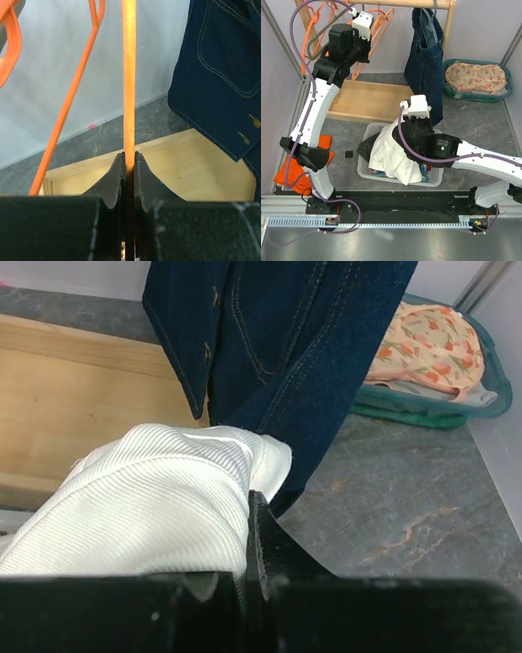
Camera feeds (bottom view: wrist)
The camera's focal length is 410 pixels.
Question: Report the depth value at the skirt near [144, 508].
A) 2.8 centimeters
B) 5.4 centimeters
C) 10.4 centimeters
D) 1.5 centimeters
Answer: C

Question: What is the depth value of pixel [255, 429]?
A) 25.7 centimeters
B) 46.2 centimeters
C) 14.3 centimeters
Answer: A

Question: Depth of pixel [232, 347] from the viewer?
A) 35.4 centimeters
B) 146.7 centimeters
C) 72.0 centimeters
D) 17.4 centimeters
Answer: A

Question: Now find how far pixel [460, 285] is from the skirt near [144, 508].
A) 80.1 centimeters
B) 25.9 centimeters
C) 14.8 centimeters
D) 45.6 centimeters
Answer: A

Question: I want the one farther from the camera, pixel [470, 567] or pixel [460, 285].
A) pixel [460, 285]
B) pixel [470, 567]
Answer: A

Question: closer one? pixel [11, 650] / pixel [414, 303]
A) pixel [11, 650]
B) pixel [414, 303]
Answer: A

